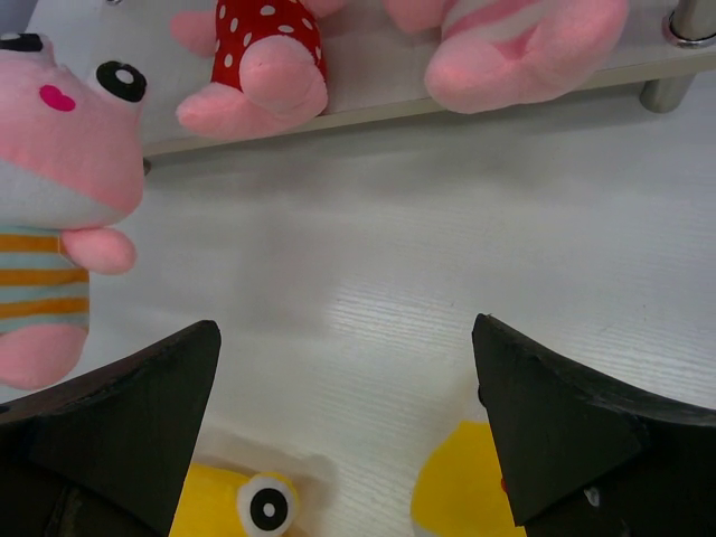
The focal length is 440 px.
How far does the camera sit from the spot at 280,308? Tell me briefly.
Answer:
Close to 35.4 cm.
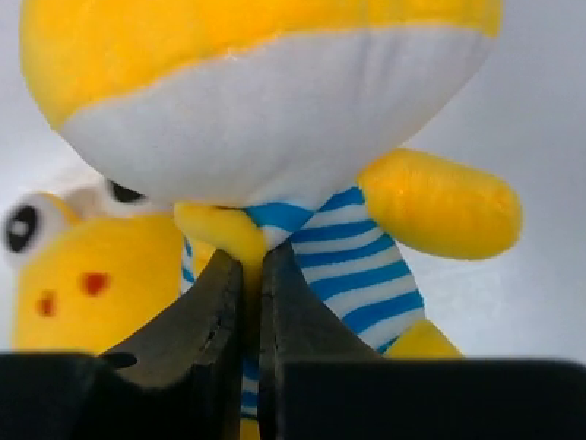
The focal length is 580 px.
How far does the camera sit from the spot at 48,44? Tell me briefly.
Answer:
Close to 12.1 cm.
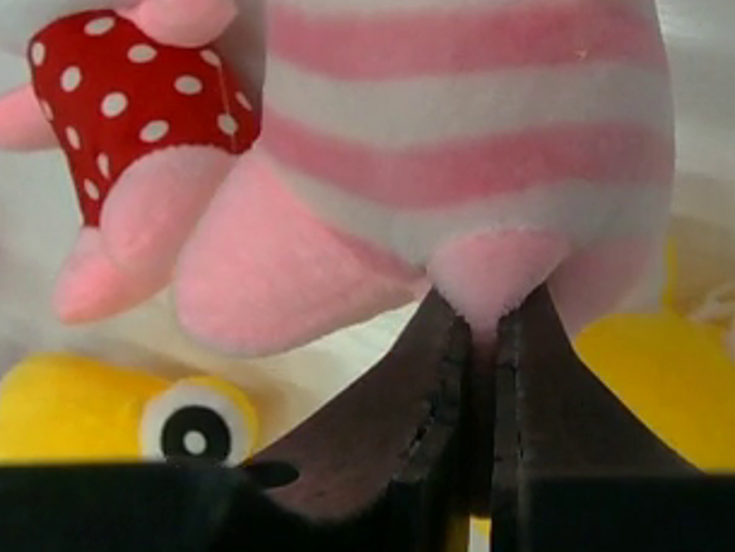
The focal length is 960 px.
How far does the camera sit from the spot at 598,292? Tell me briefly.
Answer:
Close to 14.4 cm.
